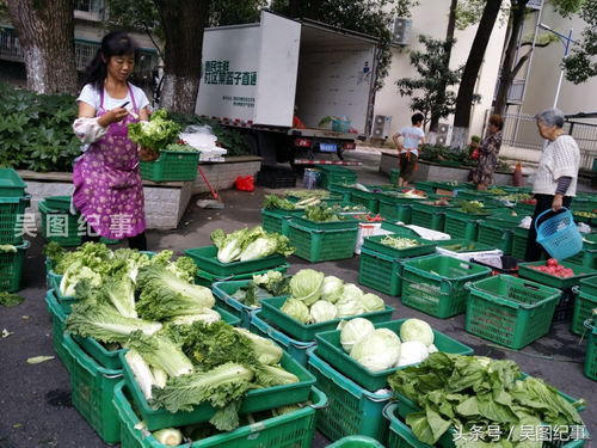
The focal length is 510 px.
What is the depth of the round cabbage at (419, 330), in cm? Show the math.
Opposite edges: (399, 333), (434, 333)
Actual size ≈ 22.3 cm
Apparent size = 434 − 399 = 35 px
Depth = focal length × actual size ÷ apparent size = 510 × 22.3 ÷ 35 = 324.9 cm
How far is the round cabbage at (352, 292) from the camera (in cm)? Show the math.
Opposite edges: (342, 293), (363, 293)
Actual size ≈ 16.2 cm
Apparent size = 363 − 342 = 21 px
Depth = focal length × actual size ÷ apparent size = 510 × 16.2 ÷ 21 = 393.4 cm
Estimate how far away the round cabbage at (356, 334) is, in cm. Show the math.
Opposite edges: (342, 348), (372, 322)
Actual size ≈ 24.0 cm
Apparent size = √((372 − 342)² + (348 − 322)²) = 40 px
Depth = focal length × actual size ÷ apparent size = 510 × 24.0 ÷ 40 = 306.0 cm
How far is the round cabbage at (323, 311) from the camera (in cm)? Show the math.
Opposite edges: (309, 311), (337, 311)
Actual size ≈ 19.1 cm
Apparent size = 337 − 309 = 28 px
Depth = focal length × actual size ÷ apparent size = 510 × 19.1 ÷ 28 = 347.9 cm
